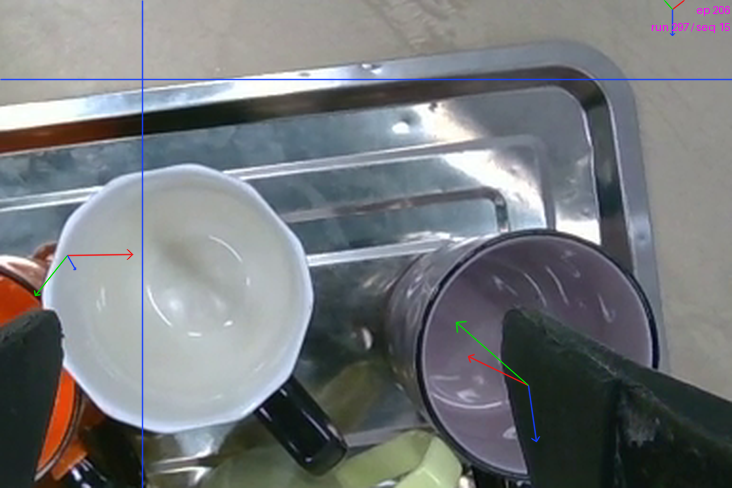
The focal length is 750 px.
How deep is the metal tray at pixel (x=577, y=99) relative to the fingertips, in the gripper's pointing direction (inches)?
Around 7.6 inches to go.
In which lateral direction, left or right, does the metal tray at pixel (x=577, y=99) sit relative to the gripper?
right
